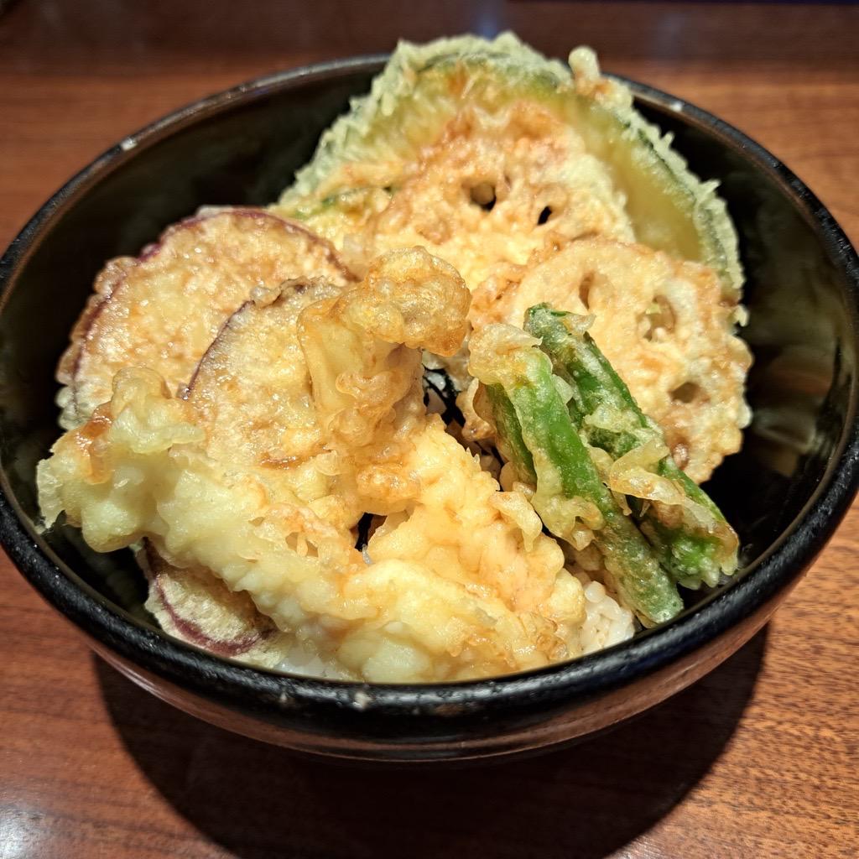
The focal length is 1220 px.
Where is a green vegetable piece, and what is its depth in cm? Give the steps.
Location: (571, 478)
Edge pixels: (494, 326), (664, 620)
Size in the image = sqrt((664 - 494)**2 + (620 - 326)**2) = 340 px
Actual size ~ 5.8 cm
Depth = focal length * actual size / size in the image = 1220 * 5.8 / 340 = 20.8 cm
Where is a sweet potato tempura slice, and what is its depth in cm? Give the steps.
Location: (180, 299)
Edge pixels: (57, 377), (301, 226)
Size in the image = sqrt((301 - 57)**2 + (377 - 226)**2) = 287 px
Actual size ~ 5.8 cm
Depth = focal length * actual size / size in the image = 1220 * 5.8 / 287 = 24.7 cm
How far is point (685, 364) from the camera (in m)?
0.24
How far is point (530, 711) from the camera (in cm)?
18.0
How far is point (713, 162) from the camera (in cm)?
26.2
